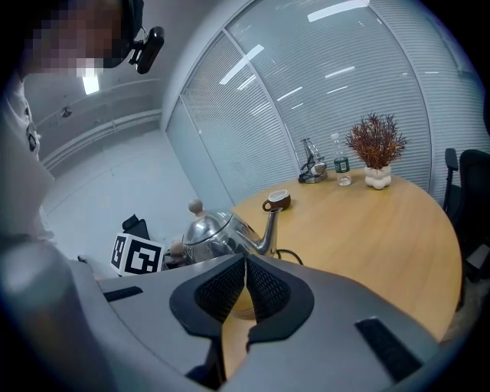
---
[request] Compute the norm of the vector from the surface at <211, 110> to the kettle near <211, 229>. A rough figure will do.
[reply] The distance separating the surface at <211, 110> and the kettle near <211, 229> is roughly 147 cm.
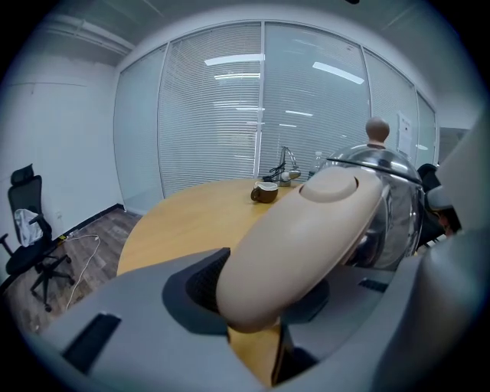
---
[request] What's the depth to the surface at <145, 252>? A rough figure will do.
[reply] The depth of the surface at <145, 252> is 18 cm.
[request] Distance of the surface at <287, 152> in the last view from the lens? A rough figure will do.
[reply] In camera coordinates, the surface at <287, 152> in the last view has a depth of 66 cm.
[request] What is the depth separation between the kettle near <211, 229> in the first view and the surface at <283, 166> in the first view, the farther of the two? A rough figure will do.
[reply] The surface at <283, 166> in the first view sits deeper in the scene than the kettle near <211, 229> in the first view, by 83 cm.
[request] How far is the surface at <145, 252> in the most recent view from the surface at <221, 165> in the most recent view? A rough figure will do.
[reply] The surface at <221, 165> in the most recent view lies at a distance from the surface at <145, 252> in the most recent view of about 91 cm.
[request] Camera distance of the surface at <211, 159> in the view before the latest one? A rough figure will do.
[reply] The depth at the surface at <211, 159> in the view before the latest one is 155 cm.
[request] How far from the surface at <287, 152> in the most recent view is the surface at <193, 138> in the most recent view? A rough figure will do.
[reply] Going straight from the surface at <193, 138> in the most recent view to the surface at <287, 152> in the most recent view covers 82 cm.
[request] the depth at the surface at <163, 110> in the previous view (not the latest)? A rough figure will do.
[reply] Measured from the camera, the surface at <163, 110> in the previous view (not the latest) is 166 cm away.
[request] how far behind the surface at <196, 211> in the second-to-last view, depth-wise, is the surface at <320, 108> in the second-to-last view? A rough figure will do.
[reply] Seen from the camera, the surface at <320, 108> in the second-to-last view lies further off than the surface at <196, 211> in the second-to-last view by about 41 cm.
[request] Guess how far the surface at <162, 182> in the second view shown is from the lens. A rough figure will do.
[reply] From where the picture was taken, the surface at <162, 182> in the second view shown is about 115 cm away.
